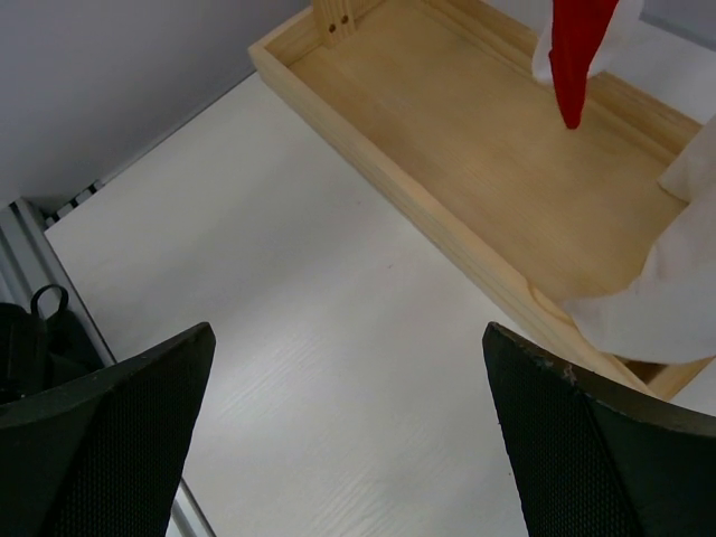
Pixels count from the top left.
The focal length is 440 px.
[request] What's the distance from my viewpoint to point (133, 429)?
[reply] 0.097 m
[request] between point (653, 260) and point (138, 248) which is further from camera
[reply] Point (138, 248)
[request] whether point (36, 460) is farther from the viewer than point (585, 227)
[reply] No
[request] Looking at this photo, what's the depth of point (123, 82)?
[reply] 0.569 m
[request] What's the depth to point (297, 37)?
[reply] 0.560 m
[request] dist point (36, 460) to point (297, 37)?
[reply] 0.594 m
